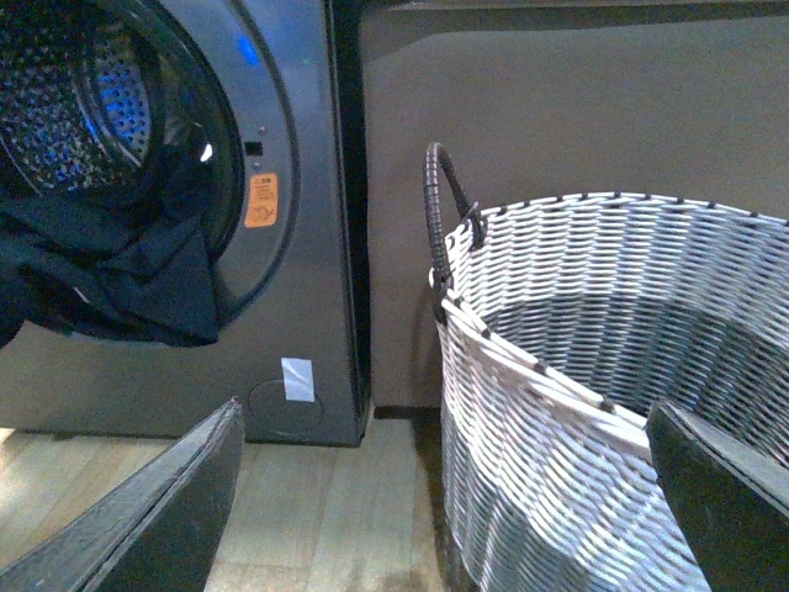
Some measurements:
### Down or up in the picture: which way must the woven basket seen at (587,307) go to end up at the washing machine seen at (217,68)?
Up.

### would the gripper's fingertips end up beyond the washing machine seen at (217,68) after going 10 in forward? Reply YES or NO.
NO.

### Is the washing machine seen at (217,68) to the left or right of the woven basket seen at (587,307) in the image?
Left.

